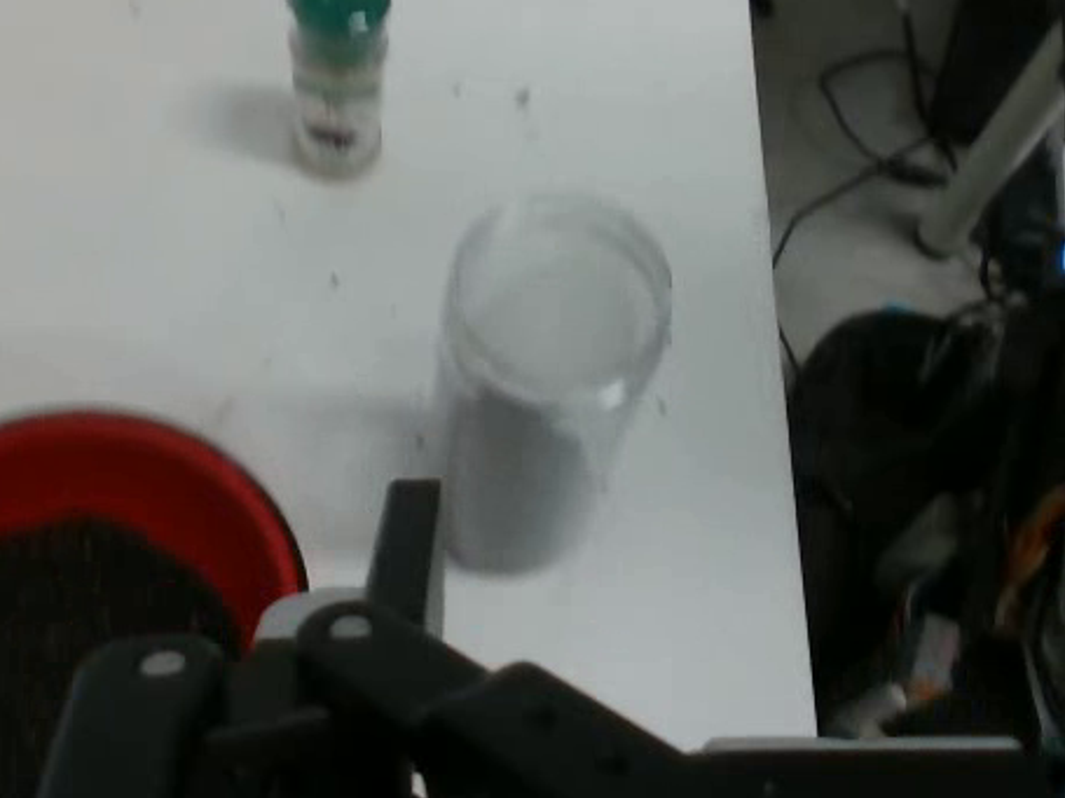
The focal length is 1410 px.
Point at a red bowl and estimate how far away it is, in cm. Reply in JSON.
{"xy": [31, 630], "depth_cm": 48.1}
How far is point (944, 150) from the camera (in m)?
1.315
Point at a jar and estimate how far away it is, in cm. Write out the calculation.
Position in the image: (546, 375)
Edge pixels: (441, 384), (647, 384)
Size in pixels = 647 - 441 = 206 px
True size ≈ 6.0 cm
Distance = focal length × true size / size in pixels = 1410 × 6.0 / 206 = 41.1 cm
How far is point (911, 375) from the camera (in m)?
1.032
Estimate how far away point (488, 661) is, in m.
0.518
